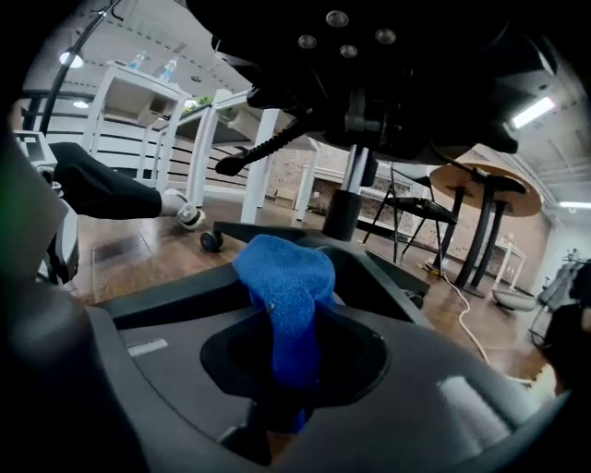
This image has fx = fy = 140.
| the blue cloth @ [284, 286] camera distance | 3 inches. |
| which nearer pixel [277, 200] or the central column @ [343, 213] | The central column @ [343, 213]. |
| pixel [260, 113] camera range | 29 inches. |
